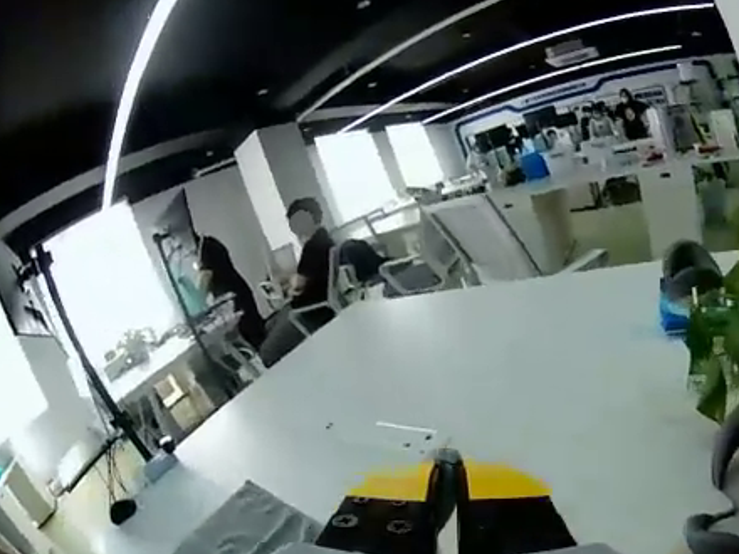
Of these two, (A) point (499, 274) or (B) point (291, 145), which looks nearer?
(A) point (499, 274)

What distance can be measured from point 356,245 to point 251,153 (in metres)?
2.606

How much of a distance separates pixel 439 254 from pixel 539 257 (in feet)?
3.038

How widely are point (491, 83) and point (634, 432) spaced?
683.5cm

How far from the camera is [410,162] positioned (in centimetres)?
587.9

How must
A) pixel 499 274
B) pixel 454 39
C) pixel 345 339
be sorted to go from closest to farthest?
1. pixel 345 339
2. pixel 499 274
3. pixel 454 39

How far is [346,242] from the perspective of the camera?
9.906ft

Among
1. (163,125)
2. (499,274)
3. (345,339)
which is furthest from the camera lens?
(163,125)

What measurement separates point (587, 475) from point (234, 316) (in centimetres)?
255.2

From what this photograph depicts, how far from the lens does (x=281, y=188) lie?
4.503 meters

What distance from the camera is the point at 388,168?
5.867 m

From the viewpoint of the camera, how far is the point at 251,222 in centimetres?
516.7

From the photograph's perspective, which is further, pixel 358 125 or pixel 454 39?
pixel 358 125

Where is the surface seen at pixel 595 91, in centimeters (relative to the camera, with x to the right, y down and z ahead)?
(379.3, -345.1, 476.4)

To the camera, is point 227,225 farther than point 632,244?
Yes

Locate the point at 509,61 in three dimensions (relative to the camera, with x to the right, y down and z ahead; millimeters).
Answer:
(2199, -3796, 4973)

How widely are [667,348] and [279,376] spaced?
946 millimetres

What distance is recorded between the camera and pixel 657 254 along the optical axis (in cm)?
191.0

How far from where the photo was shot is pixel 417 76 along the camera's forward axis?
4851mm

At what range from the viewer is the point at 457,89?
591.1 cm

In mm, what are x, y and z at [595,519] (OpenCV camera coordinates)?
(214, 244, 239)

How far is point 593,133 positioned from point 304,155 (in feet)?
14.799

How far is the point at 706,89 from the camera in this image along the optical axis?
3183 millimetres
